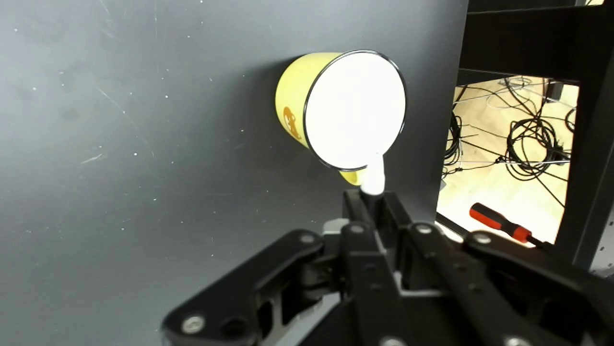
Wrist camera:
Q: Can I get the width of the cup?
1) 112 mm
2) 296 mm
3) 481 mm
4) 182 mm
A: 1
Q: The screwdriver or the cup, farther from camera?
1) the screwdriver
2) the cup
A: 1
